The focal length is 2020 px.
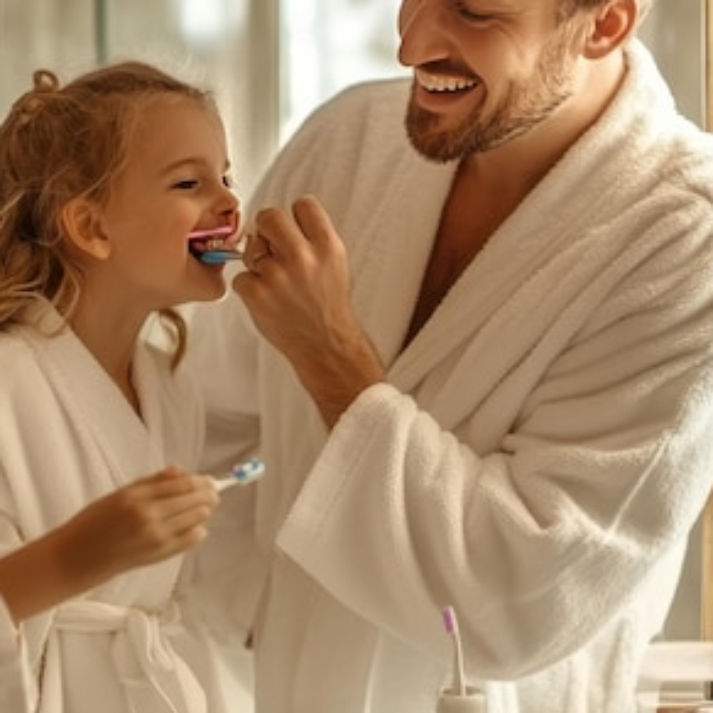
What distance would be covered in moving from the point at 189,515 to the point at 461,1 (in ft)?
2.14

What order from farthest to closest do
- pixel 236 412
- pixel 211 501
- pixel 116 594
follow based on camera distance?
pixel 236 412 > pixel 116 594 > pixel 211 501

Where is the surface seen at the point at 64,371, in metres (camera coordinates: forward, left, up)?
(1.59, 0.23, -0.01)

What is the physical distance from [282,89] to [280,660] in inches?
60.5

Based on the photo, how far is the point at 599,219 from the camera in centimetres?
169

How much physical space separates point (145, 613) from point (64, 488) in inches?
4.7

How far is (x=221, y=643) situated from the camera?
70.9 inches

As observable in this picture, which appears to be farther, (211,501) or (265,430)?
(265,430)

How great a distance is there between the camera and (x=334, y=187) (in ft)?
6.20

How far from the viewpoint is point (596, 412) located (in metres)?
1.63

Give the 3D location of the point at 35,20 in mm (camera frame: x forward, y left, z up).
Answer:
(3126, 499, 522)

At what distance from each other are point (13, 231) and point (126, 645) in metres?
0.36

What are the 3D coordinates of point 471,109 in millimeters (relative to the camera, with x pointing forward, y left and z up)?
(1739, -98, 211)

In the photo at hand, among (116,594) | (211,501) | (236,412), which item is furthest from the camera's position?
(236,412)

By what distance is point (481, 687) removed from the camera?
175cm

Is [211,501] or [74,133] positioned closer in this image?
[211,501]

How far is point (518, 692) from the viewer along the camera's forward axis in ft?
5.87

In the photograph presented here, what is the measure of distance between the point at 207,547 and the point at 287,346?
0.25 m

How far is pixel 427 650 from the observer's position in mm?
1716

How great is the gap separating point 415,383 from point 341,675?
261 mm

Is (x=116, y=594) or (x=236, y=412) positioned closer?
(x=116, y=594)

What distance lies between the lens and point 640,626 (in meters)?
1.80

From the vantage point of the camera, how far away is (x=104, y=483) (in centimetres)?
158
